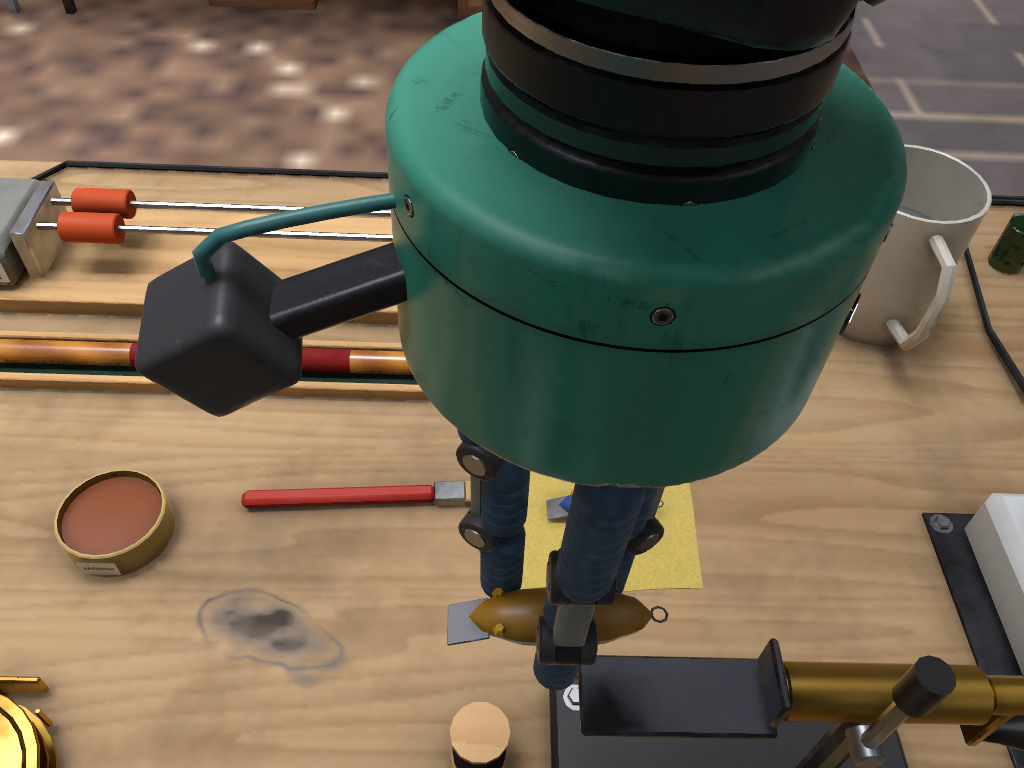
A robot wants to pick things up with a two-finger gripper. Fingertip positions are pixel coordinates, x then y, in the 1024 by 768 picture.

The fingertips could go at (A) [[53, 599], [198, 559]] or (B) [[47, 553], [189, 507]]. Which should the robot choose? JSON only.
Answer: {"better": "B", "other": "slips"}

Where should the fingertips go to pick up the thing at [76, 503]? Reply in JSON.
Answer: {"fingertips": [[50, 564], [185, 495]]}

